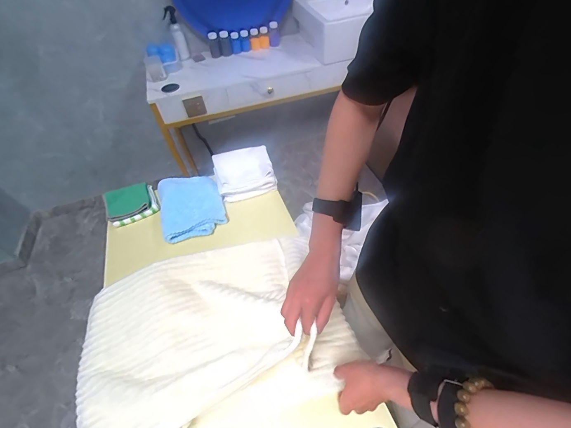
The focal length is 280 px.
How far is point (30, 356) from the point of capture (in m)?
1.368

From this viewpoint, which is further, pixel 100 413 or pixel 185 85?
pixel 185 85

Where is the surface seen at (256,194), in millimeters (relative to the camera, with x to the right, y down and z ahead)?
(-90, -59, 857)

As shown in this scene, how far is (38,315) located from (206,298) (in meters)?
1.510

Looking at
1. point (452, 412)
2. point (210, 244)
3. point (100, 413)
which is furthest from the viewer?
point (210, 244)

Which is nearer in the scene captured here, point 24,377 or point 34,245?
point 24,377

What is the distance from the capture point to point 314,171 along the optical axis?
6.432ft

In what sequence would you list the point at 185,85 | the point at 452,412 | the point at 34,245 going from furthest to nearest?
the point at 34,245 > the point at 185,85 > the point at 452,412

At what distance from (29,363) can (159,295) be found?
4.404 feet

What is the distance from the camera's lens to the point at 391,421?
483mm

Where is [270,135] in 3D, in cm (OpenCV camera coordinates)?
(-10.0, -51.1, 181.3)

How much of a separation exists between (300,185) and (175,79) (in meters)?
0.960

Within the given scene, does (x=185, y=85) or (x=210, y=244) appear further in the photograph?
(x=185, y=85)

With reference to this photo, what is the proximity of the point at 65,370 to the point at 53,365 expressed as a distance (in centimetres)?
9.3

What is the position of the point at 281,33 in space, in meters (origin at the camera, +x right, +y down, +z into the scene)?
(-0.020, -0.911, 1.411)

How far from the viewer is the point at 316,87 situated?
133.6 centimetres

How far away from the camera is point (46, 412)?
45.68 inches

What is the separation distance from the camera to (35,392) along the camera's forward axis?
4.167 feet

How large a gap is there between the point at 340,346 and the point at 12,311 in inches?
72.93

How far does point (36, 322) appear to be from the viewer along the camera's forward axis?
1.474 m

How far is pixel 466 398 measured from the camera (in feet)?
0.920

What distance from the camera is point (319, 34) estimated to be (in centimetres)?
132.1

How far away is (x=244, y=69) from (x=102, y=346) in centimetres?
124.1
